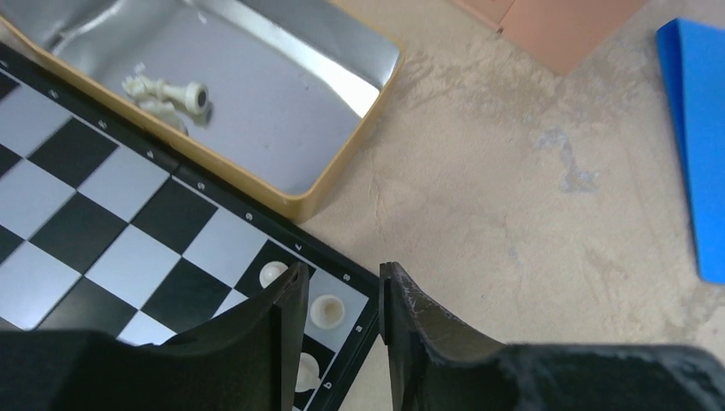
In this photo, of the point at (75, 259) and the point at (543, 324), the more distant one is the point at (543, 324).
In this photo, of the point at (232, 214) and the point at (515, 171), the more distant one is the point at (515, 171).
In this photo, of the point at (214, 81) and the point at (671, 39), the more distant one is the point at (671, 39).
